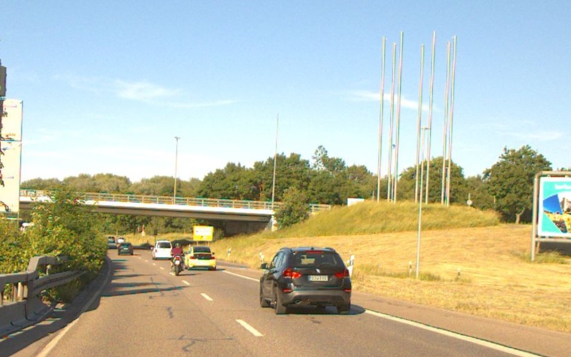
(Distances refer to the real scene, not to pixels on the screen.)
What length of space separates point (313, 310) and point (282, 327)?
5.04 meters

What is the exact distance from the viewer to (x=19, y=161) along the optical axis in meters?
25.0

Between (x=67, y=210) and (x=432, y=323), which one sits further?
(x=67, y=210)

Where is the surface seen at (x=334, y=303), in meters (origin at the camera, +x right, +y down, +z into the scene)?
(1.12, 2.74, 22.86)

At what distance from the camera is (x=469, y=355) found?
14.3 m

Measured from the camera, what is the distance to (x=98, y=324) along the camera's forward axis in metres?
19.0

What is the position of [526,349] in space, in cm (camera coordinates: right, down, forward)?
(361, 247, 1521)

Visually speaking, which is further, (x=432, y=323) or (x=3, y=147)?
(x=3, y=147)

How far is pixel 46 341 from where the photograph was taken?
50.0ft

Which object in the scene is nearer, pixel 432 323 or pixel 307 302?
pixel 432 323

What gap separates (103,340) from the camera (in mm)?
15651

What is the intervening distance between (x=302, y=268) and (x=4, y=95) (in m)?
9.16

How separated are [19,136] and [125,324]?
798 cm

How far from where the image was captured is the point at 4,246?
28434 mm

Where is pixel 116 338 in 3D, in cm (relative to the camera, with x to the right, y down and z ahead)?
(-284, 255, 1632)

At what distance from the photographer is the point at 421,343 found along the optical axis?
16.0m

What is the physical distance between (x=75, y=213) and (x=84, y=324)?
1582cm

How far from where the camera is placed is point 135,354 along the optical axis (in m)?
13.7

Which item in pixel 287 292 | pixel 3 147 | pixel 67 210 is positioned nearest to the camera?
pixel 287 292

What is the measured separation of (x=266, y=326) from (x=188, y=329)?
1965 millimetres

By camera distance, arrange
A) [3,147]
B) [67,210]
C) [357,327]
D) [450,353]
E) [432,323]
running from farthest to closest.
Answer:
[67,210]
[3,147]
[432,323]
[357,327]
[450,353]

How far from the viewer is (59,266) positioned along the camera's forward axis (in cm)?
2628

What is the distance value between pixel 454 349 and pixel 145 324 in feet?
21.8
